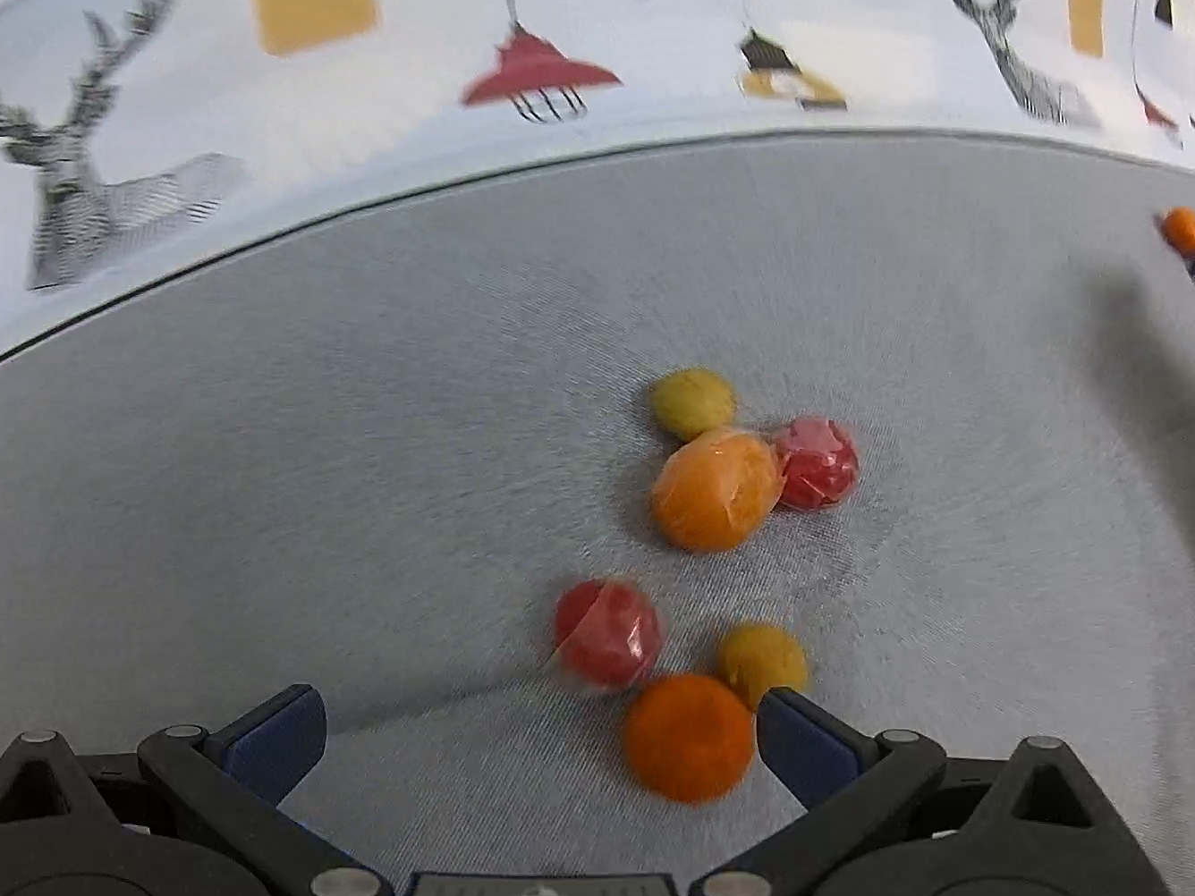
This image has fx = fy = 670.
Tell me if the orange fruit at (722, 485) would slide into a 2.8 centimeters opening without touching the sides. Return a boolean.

false

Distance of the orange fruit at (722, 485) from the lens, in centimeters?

18.7 centimeters

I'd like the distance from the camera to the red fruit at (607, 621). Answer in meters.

0.184 meters

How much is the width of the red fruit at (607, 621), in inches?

1.2 inches

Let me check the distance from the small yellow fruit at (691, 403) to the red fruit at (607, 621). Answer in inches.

3.0 inches

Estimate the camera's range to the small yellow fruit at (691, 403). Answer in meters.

0.206 meters

